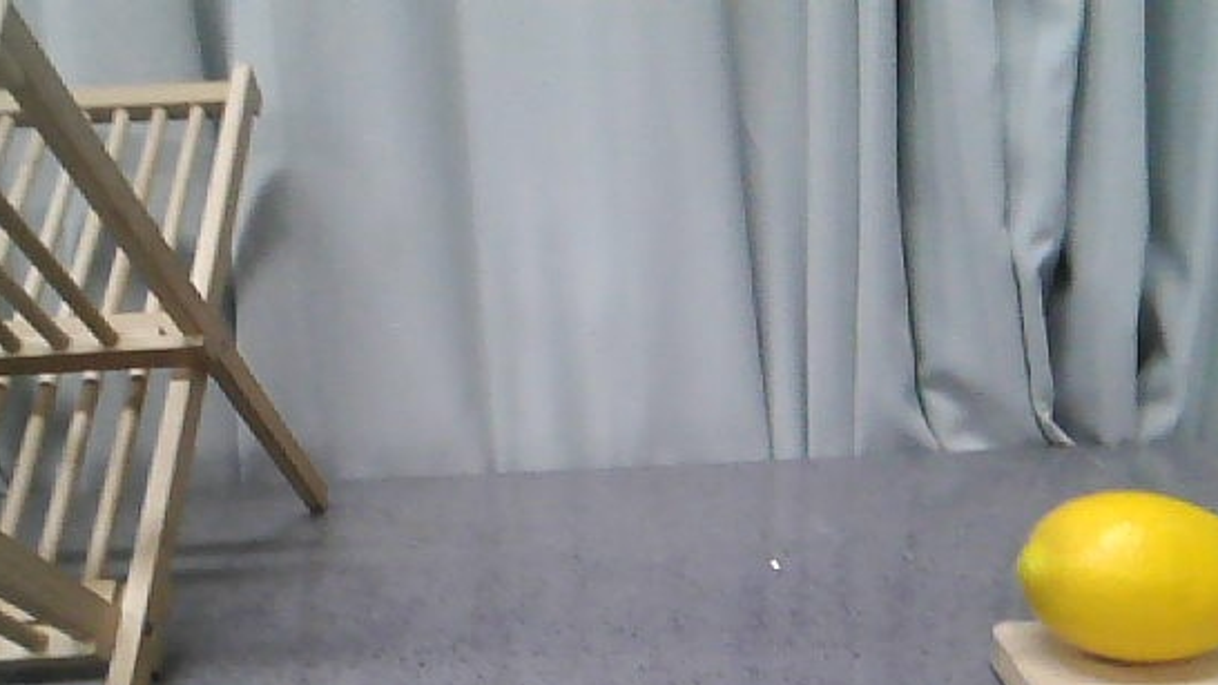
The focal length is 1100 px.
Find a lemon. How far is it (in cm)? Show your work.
Position in the image: (1136, 579)
Edge pixels: (1139, 491), (1139, 663)
Size in pixels = 663 - 491 = 172 px
Real size ≈ 6.2 cm
Distance from the camera = focal length · real size / size in pixels = 1100 · 6.2 / 172 = 39.7 cm
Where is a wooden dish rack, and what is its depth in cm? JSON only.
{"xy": [56, 369], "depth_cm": 52.5}
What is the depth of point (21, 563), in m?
0.39
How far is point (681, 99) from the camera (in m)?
0.70
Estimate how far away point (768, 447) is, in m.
0.78
